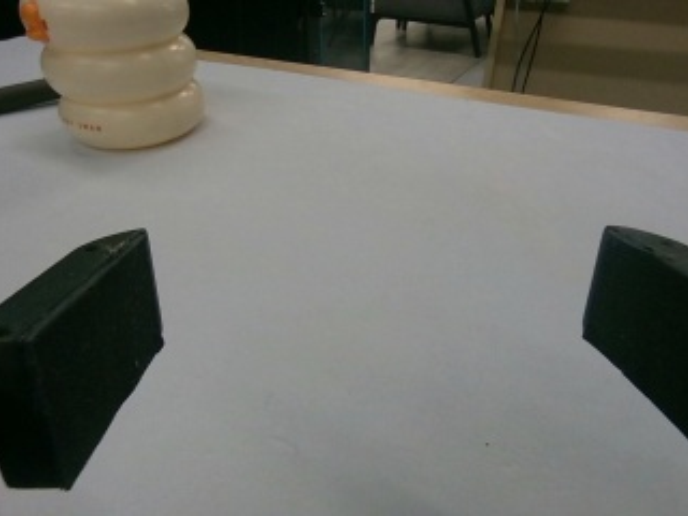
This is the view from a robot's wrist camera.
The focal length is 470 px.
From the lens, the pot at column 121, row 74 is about 29 centimetres away.
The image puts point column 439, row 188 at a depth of 28 centimetres.
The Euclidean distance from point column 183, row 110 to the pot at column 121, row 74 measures 5 centimetres.
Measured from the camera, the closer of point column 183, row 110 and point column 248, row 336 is point column 248, row 336.
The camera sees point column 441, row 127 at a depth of 36 centimetres.
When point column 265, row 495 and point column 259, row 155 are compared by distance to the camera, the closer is point column 265, row 495.
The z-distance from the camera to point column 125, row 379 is 8 centimetres.
